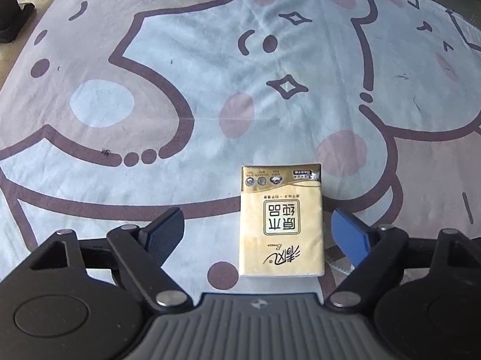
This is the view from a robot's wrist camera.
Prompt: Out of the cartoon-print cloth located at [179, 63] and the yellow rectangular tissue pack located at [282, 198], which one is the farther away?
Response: The cartoon-print cloth.

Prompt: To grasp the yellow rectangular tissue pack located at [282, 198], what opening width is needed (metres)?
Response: 0.053 m.

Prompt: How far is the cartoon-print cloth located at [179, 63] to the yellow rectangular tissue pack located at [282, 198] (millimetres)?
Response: 156 mm.

